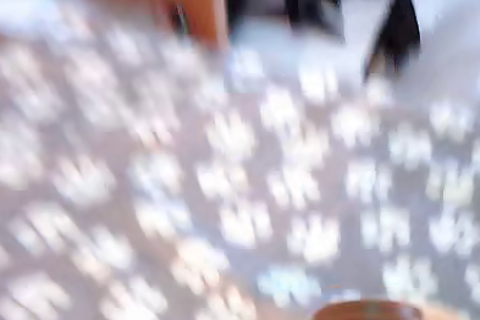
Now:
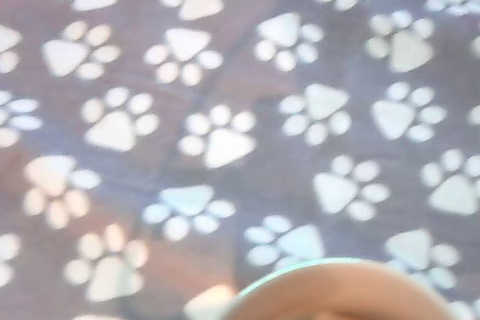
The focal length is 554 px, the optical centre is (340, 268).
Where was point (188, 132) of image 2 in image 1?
[293, 236]
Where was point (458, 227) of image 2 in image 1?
out of view
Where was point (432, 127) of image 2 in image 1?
[473, 246]
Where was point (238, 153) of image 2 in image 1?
[328, 250]
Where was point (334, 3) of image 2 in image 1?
[403, 165]
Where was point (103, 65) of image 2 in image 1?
[238, 190]
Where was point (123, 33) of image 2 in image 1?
[254, 171]
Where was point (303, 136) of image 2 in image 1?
[375, 244]
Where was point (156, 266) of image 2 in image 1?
out of view
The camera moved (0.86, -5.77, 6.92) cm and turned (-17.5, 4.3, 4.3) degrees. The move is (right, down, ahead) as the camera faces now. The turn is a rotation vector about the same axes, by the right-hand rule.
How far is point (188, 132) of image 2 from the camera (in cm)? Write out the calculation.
In image 1: (293, 236)
Lens distortion: small
With the camera's turn undone = (293, 236) rotated by (17.5, -4.3, -4.3) degrees = (237, 62)
Shift in y = 62 - 132 = -70 px
Pixels from centre = 62 - 268 = -206 px
Depth = (focal length * move down - pixels from centre * move ahead) / shift = (554 * (-5.77) - (-206) * 6.92) / (-70) = (-3196.58 - (-1425.52)) / (-70) = -1771.06 / (-70) = 25.3 cm
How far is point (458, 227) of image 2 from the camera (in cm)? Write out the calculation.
In image 1: out of view, so can't triangulate
Depth by eye ≈ 24.4 cm
